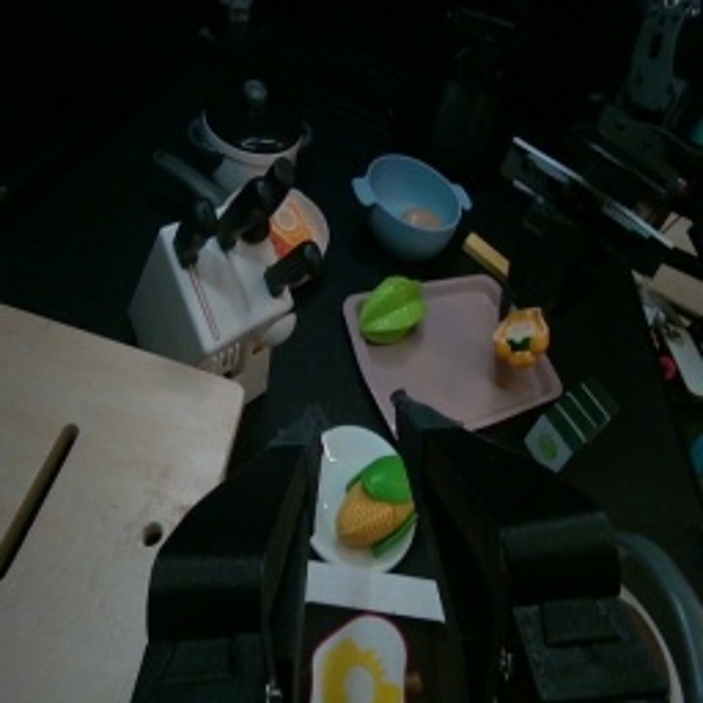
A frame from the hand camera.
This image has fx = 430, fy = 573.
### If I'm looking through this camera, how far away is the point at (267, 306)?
Looks like 33 cm.

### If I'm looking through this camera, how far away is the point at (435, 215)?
Looks like 60 cm.

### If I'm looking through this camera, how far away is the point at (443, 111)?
Looks like 66 cm.

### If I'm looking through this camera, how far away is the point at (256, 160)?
Looks like 50 cm.

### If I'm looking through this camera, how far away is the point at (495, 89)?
Looks like 65 cm.

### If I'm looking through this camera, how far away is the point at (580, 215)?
Looks like 30 cm.

